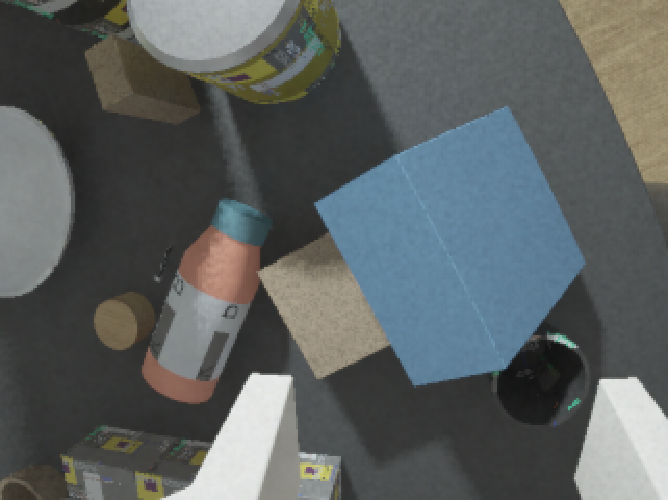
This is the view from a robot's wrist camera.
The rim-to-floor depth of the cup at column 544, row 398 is 64 millimetres.
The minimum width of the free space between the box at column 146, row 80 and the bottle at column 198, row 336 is 53 millimetres.
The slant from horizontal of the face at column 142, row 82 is 90°.
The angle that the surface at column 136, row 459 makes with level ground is 89°.
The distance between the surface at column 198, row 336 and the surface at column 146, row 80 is 130 millimetres.
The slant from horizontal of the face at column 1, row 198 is 0°.
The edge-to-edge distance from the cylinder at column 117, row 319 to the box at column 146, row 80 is 104 millimetres.
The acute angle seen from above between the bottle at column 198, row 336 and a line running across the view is 65°.
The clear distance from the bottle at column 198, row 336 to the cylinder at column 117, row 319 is 10 millimetres.
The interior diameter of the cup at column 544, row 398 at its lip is 42 millimetres.
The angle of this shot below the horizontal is 79°.
